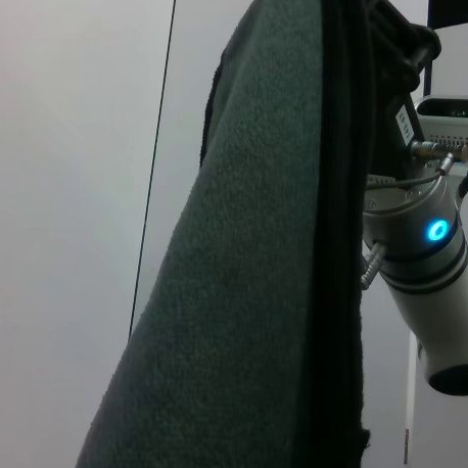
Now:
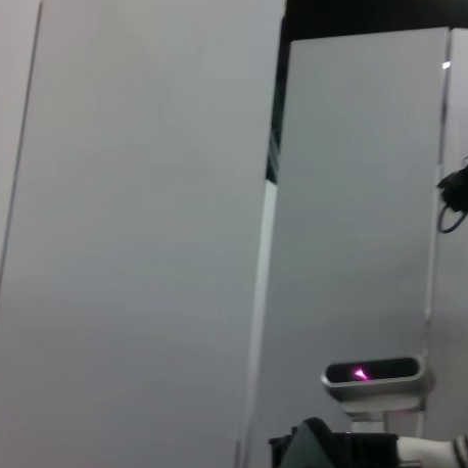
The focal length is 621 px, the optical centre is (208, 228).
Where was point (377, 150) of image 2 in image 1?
out of view
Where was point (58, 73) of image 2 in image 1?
[199, 41]
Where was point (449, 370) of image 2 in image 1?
out of view
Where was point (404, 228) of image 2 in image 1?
out of view
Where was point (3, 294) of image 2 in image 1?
[143, 263]
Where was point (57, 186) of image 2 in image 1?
[197, 153]
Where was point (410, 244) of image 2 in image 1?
out of view
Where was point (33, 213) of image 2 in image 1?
[172, 180]
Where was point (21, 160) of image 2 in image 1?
[162, 129]
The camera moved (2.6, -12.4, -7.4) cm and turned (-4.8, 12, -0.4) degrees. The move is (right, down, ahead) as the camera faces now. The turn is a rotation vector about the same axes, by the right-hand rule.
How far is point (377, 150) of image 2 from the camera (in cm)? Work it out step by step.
Match in image 1: out of view, so can't triangulate
Estimated depth ≈ 152.0 cm
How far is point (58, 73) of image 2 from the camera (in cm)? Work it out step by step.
Match in image 1: (199, 41)
Lens distortion: small
With the camera's turn undone = (199, 41) rotated by (4.8, -12, 0.4) degrees = (66, -24)
Parallax in y = -24 - 73 = -97 px
Pixels from centre = -24 - 228 = -252 px
Depth = (focal length * move down - pixels from centre * move ahead) / parallax = (621 * (-12.4) - (-252) * (-7.4)) / (-97) = (-7700.4 - 1864.8) / (-97) = -9565.2 / (-97) = 98.6 cm
